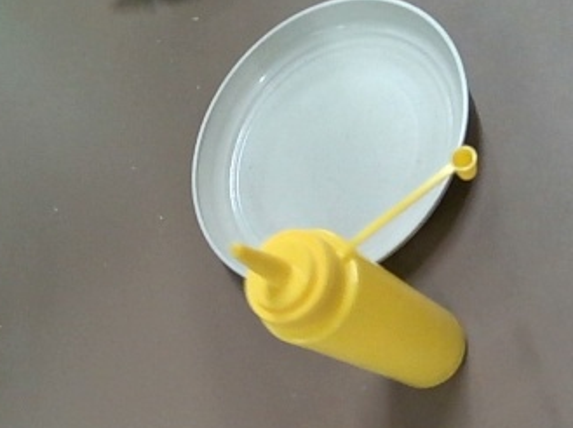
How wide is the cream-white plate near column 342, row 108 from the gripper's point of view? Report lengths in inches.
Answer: 7.7 inches.
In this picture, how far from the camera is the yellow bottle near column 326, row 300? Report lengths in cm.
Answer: 24.4 centimeters.
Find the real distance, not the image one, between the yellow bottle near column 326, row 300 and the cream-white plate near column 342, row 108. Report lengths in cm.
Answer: 23.6 centimeters.
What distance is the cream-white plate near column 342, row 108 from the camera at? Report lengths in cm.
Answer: 44.1 centimeters.
